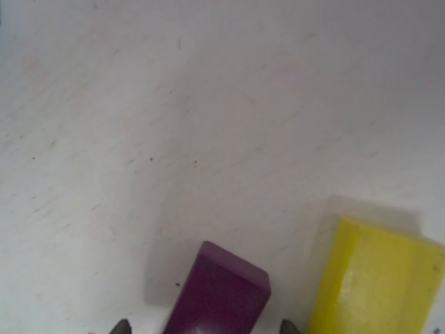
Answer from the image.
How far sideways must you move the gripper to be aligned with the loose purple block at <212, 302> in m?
right: 0.004

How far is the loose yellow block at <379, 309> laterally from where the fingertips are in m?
right: 0.057

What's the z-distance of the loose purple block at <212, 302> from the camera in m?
0.087

